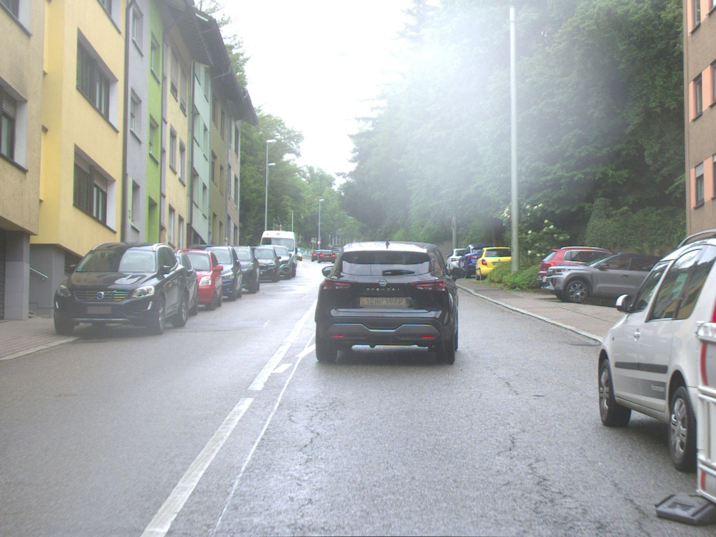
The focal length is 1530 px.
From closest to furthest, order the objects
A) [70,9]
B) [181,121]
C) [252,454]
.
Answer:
[252,454]
[70,9]
[181,121]

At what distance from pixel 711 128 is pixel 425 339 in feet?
96.4

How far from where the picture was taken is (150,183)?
46770mm

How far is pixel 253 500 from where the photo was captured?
9.33 meters

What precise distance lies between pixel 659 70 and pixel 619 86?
2.14 m

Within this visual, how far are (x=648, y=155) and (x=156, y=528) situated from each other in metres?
50.1

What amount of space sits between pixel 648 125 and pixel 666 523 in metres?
47.0

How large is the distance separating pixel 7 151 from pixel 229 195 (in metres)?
44.4

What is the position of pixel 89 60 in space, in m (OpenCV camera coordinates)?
(-6.29, -4.85, 36.02)

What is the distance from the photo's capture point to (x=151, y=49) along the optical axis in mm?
46016

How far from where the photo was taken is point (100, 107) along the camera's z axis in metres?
37.5

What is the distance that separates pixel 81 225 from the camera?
35.1m

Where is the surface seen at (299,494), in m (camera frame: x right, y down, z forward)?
(-0.37, 1.40, 9.52)

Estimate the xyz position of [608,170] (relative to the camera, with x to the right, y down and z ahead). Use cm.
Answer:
(914, -356, 5573)

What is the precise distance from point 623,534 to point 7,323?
22.6m

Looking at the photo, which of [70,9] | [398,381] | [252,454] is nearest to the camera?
[252,454]

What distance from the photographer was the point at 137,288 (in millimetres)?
26915

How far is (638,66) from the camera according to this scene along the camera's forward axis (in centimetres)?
5294

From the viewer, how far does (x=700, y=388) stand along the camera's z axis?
10.2 metres

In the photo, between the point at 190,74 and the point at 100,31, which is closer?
the point at 100,31

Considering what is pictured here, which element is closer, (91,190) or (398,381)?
(398,381)

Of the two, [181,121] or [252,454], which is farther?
[181,121]

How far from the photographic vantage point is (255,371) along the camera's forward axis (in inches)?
741
